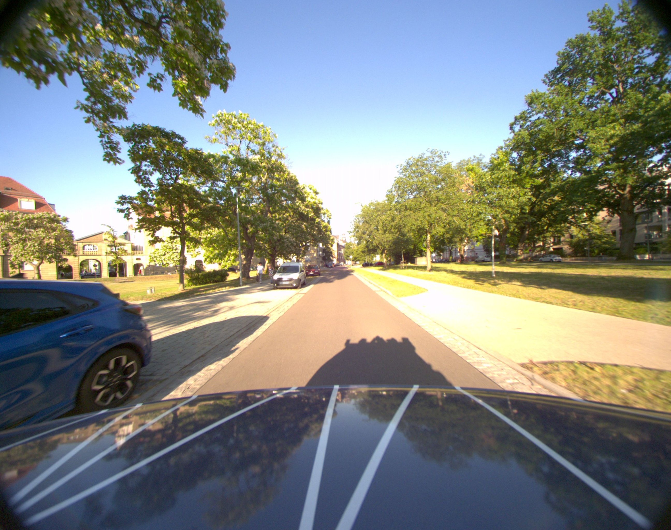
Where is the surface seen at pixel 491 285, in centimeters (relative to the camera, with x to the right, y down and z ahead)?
(753, 84, 1147)

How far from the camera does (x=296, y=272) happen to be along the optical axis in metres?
16.8

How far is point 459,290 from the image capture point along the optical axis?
37.0 ft

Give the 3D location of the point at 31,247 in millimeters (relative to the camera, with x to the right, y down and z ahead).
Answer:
(-46497, -3010, 35920)

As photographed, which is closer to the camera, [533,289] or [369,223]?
[533,289]

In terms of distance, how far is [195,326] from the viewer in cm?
670

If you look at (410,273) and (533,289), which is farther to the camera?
(410,273)

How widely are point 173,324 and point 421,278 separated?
16.5 m

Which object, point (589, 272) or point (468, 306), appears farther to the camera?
point (589, 272)

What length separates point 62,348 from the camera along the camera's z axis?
2.21 m

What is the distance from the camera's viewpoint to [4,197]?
46804mm

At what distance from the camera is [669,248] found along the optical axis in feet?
17.6

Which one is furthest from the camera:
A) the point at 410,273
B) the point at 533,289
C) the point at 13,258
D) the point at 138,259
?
the point at 138,259

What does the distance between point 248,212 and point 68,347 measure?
58.2ft

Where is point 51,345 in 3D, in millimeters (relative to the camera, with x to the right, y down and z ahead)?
(-2640, 723, 2182)

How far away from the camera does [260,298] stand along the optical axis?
12.0 metres

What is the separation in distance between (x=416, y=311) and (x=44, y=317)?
8019 mm

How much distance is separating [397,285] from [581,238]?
53.1m

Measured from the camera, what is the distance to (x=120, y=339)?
2762 millimetres

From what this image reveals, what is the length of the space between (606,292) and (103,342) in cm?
1296

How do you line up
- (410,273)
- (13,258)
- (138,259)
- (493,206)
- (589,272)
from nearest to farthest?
1. (493,206)
2. (589,272)
3. (410,273)
4. (13,258)
5. (138,259)

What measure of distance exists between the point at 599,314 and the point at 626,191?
29921 millimetres

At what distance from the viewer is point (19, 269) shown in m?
47.5
